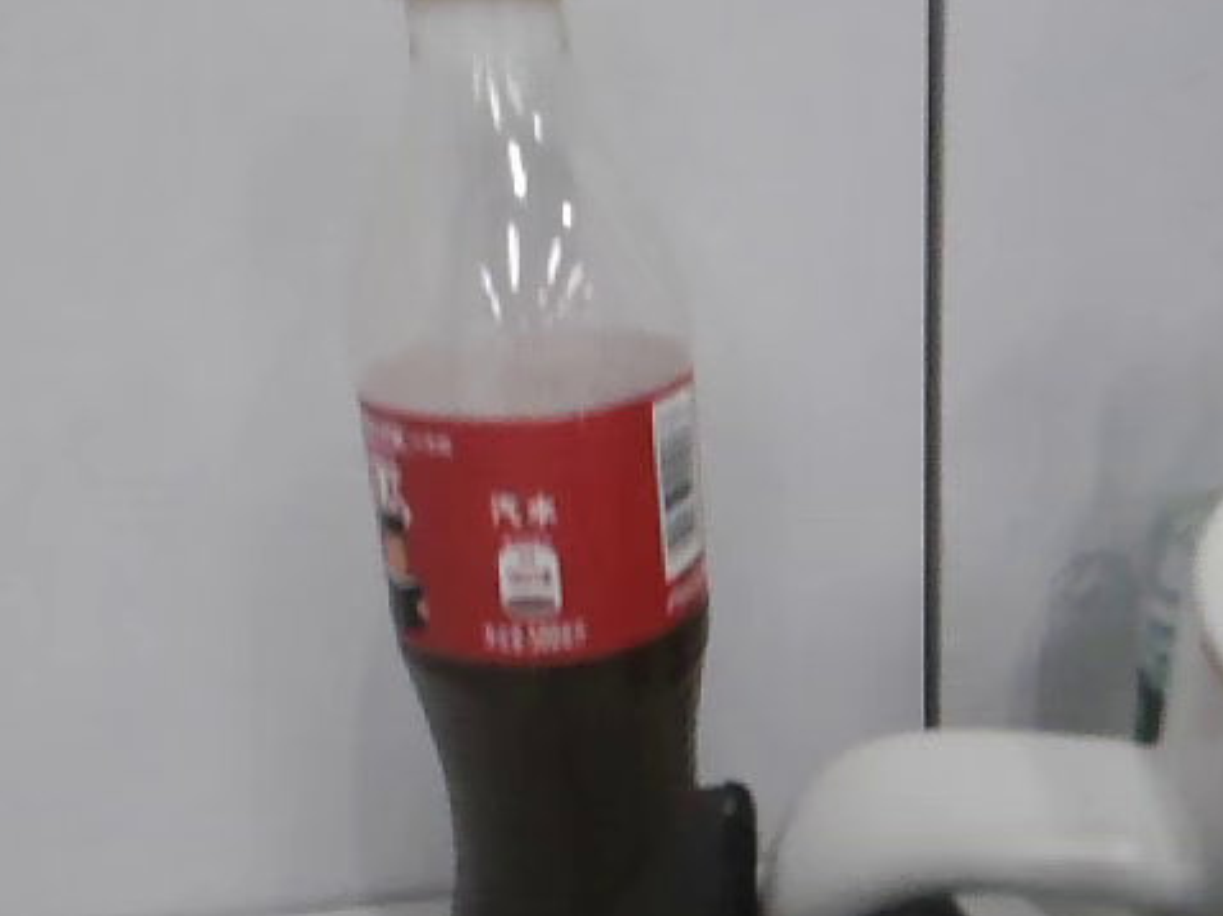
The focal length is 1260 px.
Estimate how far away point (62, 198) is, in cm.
27.2
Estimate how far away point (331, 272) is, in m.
0.28
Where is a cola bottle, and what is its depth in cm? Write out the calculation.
Position in the image: (520, 341)
Edges: (376, 521), (698, 478)
Size in the image = sqrt((698 - 376)^2 + (521 - 478)^2) = 325 px
Actual size: about 5.8 cm
Distance from the camera = focal length * actual size / size in the image = 1260 * 5.8 / 325 = 22.5 cm
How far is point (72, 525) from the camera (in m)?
0.30
